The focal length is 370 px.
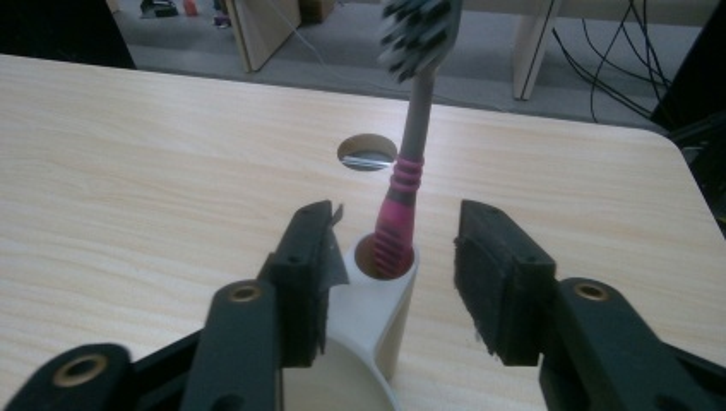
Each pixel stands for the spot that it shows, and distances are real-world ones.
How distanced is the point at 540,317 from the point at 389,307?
4.6 centimetres

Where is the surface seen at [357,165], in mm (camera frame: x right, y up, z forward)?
(-5, 32, 301)

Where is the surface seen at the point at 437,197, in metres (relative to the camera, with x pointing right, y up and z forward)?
(0.055, 0.006, 0.274)

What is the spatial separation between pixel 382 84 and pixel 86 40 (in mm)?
1065

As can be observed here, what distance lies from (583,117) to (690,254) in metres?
1.45

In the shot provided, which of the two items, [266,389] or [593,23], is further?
[593,23]

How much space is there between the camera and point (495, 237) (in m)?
0.08

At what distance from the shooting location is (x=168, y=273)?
23.5cm

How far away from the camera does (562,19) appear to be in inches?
76.48

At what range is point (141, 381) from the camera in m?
0.06

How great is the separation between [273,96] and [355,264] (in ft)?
0.98

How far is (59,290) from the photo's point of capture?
0.23m

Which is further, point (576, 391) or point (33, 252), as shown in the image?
point (33, 252)

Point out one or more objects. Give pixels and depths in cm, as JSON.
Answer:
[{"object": "toothbrush", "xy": [403, 206], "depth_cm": 10.9}]

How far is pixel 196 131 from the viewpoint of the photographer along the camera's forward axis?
33.7cm

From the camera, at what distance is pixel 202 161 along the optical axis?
0.31m

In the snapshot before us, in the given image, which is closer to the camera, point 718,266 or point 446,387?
point 446,387

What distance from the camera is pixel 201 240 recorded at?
0.826 ft
